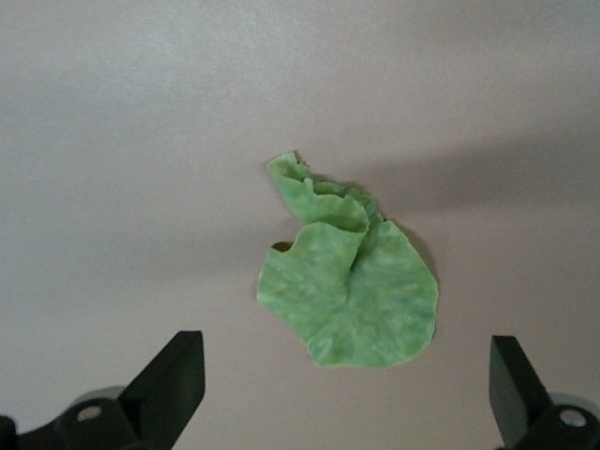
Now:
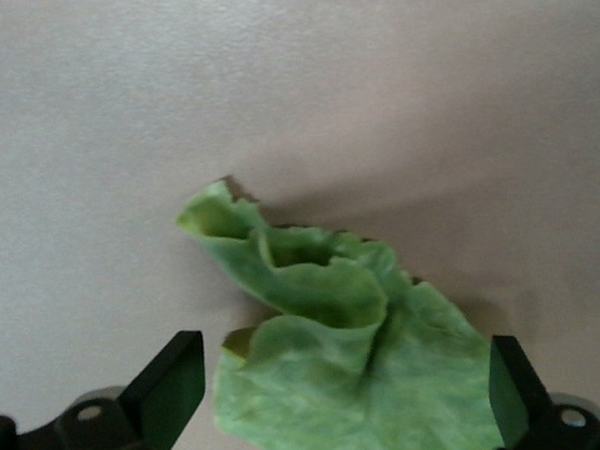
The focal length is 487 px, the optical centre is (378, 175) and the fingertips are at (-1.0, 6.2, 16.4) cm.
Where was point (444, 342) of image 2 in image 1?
[396, 255]
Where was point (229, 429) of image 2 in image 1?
[265, 302]
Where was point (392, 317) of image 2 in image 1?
[370, 238]
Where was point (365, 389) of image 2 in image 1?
[348, 281]
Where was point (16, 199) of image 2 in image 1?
[173, 150]
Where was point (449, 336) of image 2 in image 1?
[399, 251]
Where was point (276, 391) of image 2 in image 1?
[296, 280]
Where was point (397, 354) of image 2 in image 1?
[369, 261]
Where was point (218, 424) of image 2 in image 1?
[259, 298]
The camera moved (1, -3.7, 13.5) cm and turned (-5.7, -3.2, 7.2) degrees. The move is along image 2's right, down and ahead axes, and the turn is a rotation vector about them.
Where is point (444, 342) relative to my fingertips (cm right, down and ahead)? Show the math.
Match in image 1: (396, 255)
Lens distortion: small
Without the rotation = (396, 255) rotated by (5.7, 3.2, -7.2) degrees = (430, 202)
Parallax in y = 202 - 342 = -140 px
Pixels from centre = 202 - 175 = 27 px
Depth = (focal length * move down - pixels from centre * move ahead) / parallax = (487 * (-3.7) - 27 * 13.5) / (-140) = (-1801.9 - 364.5) / (-140) = -2166.4 / (-140) = 15.5 cm
Right of the camera = (x - centre x) * depth / focal length = (444 - 378) * 15.5 / 487 = 2.1 cm
Down from the camera = (y - centre y) * depth / focal length = (342 - 175) * 15.5 / 487 = 5.3 cm
From the fingertips = (right, down, depth) - fingertips = (2.1, 5.3, 15.5) - (-1.0, 6.2, 16.4) = (3.1, -0.9, -0.9) cm
Would the fingertips close on that exact spot? maybe
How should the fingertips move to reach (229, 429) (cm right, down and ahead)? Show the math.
Match in image 1: (265, 302)
Lens distortion: small
Without the rotation = (265, 302) rotated by (5.7, 3.2, -7.2) degrees = (309, 261)
Parallax in y = 261 - 429 = -168 px
Pixels from centre = 261 - 175 = 86 px
Depth = (focal length * move down - pixels from centre * move ahead) / parallax = (487 * (-3.7) - 86 * 13.5) / (-168) = (-1801.9 - 1161) / (-168) = -2962.9 / (-168) = 17.6 cm
Right of the camera = (x - centre x) * depth / focal length = (229 - 378) * 17.6 / 487 = -5.4 cm
Down from the camera = (y - centre y) * depth / focal length = (429 - 175) * 17.6 / 487 = 9.2 cm
From the fingertips = (right, down, depth) - fingertips = (-5.4, 9.2, 17.6) - (-1.0, 6.2, 16.4) = (-4.4, 3.0, 1.2) cm
Would the fingertips close on that exact spot? no
